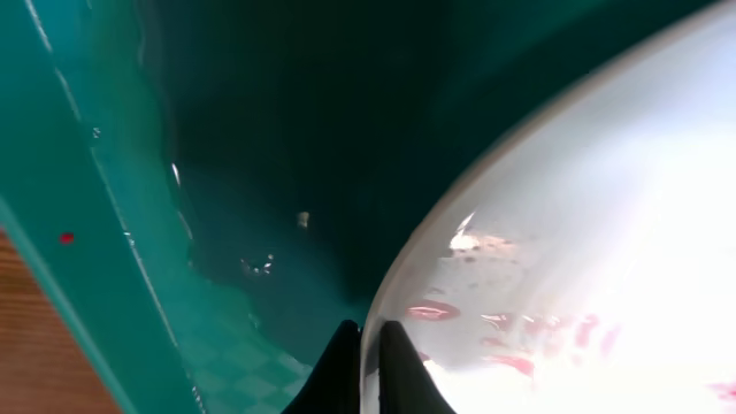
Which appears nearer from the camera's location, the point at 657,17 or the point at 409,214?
the point at 657,17

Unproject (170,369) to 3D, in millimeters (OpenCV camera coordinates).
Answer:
(-68, 55, 126)

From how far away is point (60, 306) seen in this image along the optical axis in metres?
0.093

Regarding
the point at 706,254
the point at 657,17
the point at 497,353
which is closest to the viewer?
the point at 657,17

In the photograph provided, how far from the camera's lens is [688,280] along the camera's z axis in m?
0.089

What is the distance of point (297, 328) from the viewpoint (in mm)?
113

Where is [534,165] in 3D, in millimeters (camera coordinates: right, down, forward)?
(34, -9, 78)

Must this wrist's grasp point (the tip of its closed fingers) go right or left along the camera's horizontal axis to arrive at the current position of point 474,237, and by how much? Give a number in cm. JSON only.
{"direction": "right", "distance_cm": 2.5}

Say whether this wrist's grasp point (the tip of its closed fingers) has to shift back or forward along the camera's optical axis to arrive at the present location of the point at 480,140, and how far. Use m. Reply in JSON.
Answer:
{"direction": "back", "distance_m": 0.019}

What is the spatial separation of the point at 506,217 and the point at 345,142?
40 millimetres

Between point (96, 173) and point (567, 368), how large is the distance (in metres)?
0.135

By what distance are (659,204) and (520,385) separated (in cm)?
6.6

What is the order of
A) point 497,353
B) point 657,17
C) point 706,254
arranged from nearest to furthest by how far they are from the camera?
point 657,17 < point 706,254 < point 497,353

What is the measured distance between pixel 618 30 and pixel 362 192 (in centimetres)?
5.7

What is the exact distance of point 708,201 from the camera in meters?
0.079

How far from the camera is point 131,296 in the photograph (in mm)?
105

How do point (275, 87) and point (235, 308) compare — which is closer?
point (275, 87)

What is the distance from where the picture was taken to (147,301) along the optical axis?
0.360ft

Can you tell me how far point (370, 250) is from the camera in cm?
9.5

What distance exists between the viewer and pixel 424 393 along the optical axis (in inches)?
2.38

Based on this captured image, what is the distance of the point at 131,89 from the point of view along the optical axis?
0.247ft

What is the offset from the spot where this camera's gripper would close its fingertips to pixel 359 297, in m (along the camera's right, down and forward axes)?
(-0.002, -0.009, 0.009)

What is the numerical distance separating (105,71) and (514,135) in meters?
0.083

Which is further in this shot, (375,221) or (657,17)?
(375,221)

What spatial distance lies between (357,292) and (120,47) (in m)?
0.077

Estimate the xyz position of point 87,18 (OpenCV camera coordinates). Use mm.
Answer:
(-52, -35, 68)

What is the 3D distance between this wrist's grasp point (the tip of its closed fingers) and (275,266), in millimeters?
31
